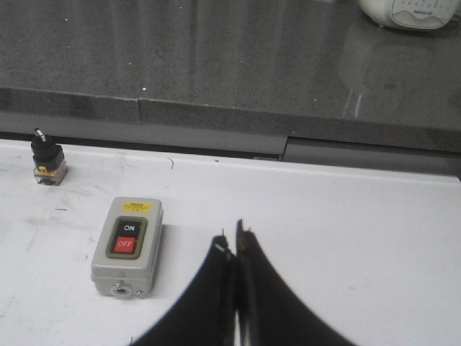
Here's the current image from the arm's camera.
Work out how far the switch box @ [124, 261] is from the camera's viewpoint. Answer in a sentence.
That's 34.4 centimeters.
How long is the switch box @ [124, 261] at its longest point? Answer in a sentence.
My estimate is 10.6 centimeters.
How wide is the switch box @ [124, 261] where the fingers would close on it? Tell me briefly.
Around 6.3 centimeters, I'd say.
